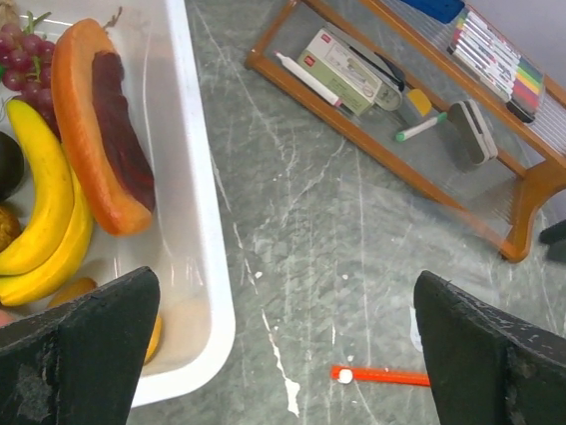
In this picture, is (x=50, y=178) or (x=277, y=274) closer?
(x=50, y=178)

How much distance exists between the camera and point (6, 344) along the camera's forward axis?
8.2 centimetres

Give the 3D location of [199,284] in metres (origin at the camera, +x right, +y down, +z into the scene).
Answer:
(-0.060, 0.052, 0.313)

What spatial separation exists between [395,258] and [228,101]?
29.5cm

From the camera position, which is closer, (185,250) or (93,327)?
(93,327)

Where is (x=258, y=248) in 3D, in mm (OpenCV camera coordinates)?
(-28, 41, 486)

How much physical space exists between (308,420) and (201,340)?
0.209m

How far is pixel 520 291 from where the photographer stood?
2.120ft

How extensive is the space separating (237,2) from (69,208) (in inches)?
15.85

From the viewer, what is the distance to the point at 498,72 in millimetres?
520

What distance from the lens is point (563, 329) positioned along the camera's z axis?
0.657 meters

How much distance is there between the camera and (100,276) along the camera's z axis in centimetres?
40.7

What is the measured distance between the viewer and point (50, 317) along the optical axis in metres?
0.098

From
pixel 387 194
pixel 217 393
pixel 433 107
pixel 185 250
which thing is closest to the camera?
pixel 185 250

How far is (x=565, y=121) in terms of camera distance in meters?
0.585

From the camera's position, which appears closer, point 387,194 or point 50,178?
point 50,178

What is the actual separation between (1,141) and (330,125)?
385 millimetres

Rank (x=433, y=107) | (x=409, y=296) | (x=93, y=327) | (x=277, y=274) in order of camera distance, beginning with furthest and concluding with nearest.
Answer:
1. (x=433, y=107)
2. (x=409, y=296)
3. (x=277, y=274)
4. (x=93, y=327)

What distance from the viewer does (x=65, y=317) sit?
0.097 m

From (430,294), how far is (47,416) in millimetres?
99

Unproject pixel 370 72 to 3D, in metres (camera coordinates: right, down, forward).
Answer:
(0.122, -0.193, 0.594)

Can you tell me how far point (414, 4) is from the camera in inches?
20.13

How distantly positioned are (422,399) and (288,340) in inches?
7.41
